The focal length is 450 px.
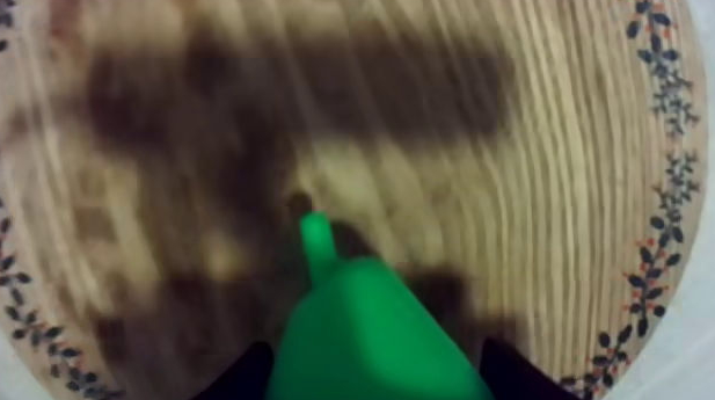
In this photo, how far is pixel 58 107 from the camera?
15.1 centimetres

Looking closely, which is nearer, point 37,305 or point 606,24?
point 606,24

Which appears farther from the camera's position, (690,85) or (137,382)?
(137,382)

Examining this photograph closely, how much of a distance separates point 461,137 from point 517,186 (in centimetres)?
2.8

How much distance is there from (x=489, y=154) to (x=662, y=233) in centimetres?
8.7

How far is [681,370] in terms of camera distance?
0.596 feet

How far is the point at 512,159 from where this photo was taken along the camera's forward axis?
6.18 inches

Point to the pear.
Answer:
(372, 342)

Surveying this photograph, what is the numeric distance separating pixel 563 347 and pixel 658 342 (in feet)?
0.20

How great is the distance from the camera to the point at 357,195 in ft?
0.53

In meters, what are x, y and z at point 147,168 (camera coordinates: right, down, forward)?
(-0.080, -0.012, 0.158)

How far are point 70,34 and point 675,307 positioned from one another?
0.973 feet

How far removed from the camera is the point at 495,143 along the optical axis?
156 mm

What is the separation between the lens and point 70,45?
0.477ft

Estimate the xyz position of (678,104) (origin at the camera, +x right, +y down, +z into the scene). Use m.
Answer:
(0.133, -0.040, 0.148)

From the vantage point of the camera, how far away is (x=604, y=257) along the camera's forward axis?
0.531 ft

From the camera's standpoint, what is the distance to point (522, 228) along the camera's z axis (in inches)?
6.38
